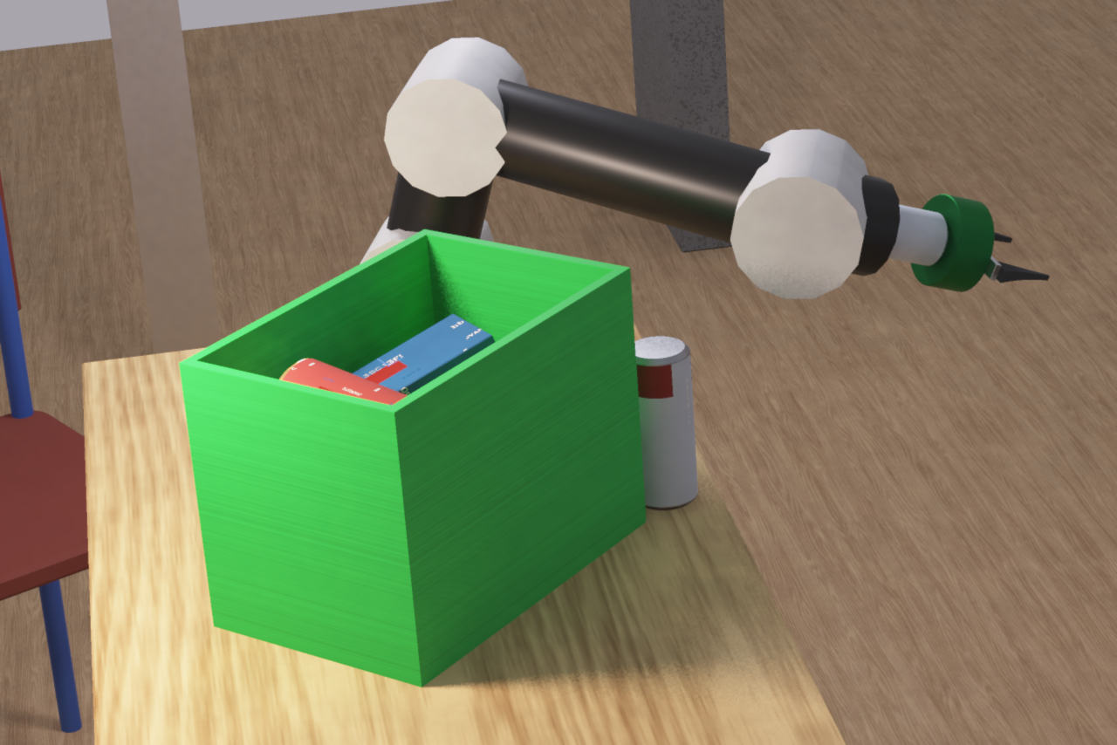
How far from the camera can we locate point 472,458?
211.9 centimetres

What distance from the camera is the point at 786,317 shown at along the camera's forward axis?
5.016m

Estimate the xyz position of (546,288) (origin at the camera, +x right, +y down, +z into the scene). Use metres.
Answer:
(-0.009, -0.066, 2.296)

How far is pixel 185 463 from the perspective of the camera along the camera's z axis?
2.502m

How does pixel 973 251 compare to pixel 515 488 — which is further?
pixel 973 251

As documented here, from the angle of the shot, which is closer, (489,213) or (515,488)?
(515,488)

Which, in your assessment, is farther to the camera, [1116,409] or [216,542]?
[1116,409]

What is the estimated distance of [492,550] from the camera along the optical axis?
7.093ft

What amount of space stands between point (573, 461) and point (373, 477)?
0.723 ft

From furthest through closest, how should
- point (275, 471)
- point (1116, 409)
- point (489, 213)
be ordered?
1. point (489, 213)
2. point (1116, 409)
3. point (275, 471)

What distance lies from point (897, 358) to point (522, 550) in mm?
2694

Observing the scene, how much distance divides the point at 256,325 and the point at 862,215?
52.8 centimetres

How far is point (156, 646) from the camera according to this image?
7.224 feet

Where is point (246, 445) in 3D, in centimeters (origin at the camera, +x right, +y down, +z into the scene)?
(-22.8, 5.3, 212.9)

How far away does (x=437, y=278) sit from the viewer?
235.9 cm

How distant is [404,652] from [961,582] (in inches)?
82.26

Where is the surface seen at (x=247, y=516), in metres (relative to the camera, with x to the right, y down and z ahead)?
(-0.230, 0.106, 2.157)

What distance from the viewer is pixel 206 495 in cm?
217.4

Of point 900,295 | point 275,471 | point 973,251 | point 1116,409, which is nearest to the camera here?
point 275,471

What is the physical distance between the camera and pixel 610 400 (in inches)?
89.02

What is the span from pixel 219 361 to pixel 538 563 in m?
0.288

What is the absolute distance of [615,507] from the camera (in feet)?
7.531

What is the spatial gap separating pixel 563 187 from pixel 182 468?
15.97 inches
